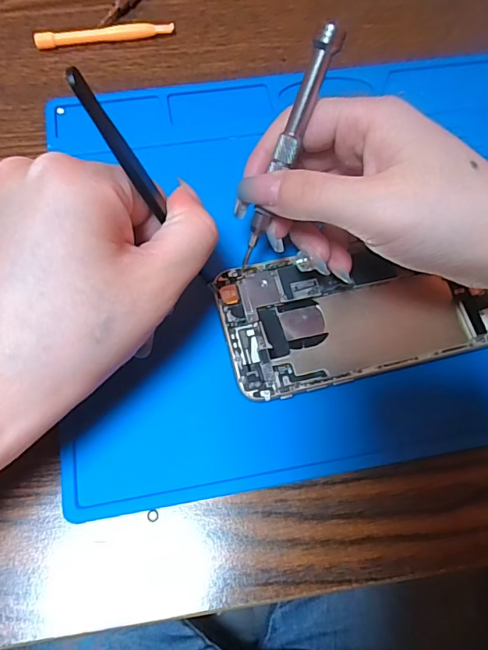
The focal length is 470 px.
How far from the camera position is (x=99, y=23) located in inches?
11.60

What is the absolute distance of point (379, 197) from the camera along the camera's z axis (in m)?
0.167

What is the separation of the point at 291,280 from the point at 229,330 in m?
0.040

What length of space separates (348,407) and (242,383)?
0.048m

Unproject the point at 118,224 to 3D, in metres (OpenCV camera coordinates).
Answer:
(-0.039, -0.031, 0.147)

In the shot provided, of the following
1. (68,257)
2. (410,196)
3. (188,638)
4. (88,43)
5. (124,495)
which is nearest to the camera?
(68,257)

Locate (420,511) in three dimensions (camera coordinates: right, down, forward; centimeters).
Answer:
(7.5, 7.9, 20.0)

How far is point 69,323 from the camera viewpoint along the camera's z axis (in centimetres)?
14.0

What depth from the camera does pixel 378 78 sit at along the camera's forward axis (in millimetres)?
289

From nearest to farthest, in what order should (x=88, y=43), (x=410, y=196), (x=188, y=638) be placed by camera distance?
(x=410, y=196), (x=88, y=43), (x=188, y=638)

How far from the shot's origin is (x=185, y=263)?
0.529 ft

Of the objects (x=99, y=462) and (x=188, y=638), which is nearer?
(x=99, y=462)

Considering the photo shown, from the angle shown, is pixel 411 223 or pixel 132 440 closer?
pixel 411 223

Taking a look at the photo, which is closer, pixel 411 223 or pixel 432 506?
pixel 411 223

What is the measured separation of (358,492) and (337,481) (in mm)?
10

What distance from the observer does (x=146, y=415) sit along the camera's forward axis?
0.686 ft

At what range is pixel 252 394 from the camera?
8.19 inches

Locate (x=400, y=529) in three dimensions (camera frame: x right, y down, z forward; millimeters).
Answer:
(65, 85, 197)

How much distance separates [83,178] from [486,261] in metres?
0.141

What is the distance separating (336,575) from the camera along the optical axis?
0.190 m

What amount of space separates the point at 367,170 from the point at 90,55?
0.684ft

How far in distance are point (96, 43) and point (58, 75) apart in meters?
0.033

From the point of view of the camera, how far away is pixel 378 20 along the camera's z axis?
1.024 ft
